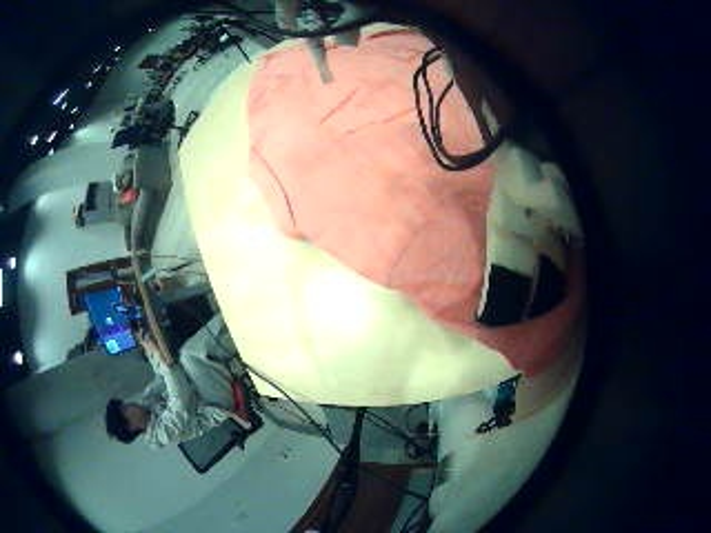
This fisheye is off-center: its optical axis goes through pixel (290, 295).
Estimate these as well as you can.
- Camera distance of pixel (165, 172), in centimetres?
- 194 cm
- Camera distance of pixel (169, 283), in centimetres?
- 221 cm
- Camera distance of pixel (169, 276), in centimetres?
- 224 cm
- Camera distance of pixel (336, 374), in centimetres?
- 24 cm
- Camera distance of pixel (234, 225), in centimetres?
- 28 cm
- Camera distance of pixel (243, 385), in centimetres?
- 109 cm
